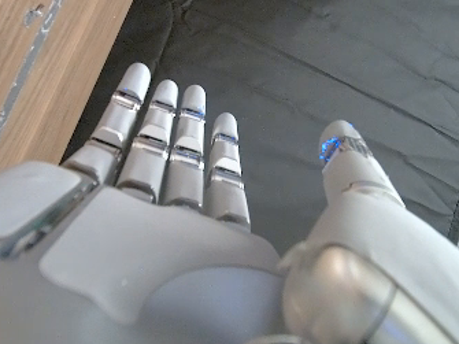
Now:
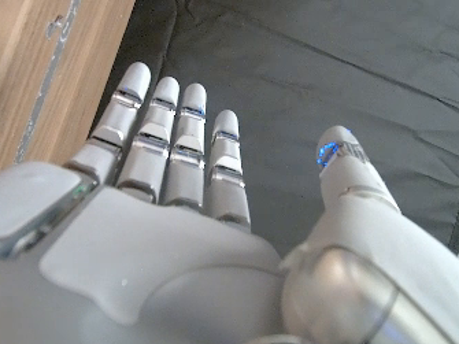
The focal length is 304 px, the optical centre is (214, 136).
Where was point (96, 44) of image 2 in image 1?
[85, 42]
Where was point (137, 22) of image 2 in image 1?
[133, 27]
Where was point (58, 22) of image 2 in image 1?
[39, 11]
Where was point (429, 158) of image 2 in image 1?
[420, 184]
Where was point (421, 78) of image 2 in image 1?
[414, 104]
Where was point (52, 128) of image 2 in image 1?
[30, 122]
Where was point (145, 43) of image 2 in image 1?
[138, 48]
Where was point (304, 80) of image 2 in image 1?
[297, 96]
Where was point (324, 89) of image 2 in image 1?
[316, 107]
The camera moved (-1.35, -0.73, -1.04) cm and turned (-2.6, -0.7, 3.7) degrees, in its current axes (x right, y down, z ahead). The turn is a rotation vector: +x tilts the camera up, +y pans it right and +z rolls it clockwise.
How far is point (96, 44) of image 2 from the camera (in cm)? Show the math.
Match in image 1: (85, 42)
Lens distortion: small, but non-square pixels can throw off triangulation
Depth: about 38.8 cm
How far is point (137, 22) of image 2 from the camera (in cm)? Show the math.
Match in image 1: (133, 27)
Lens distortion: small, but non-square pixels can throw off triangulation
Depth: about 58.0 cm
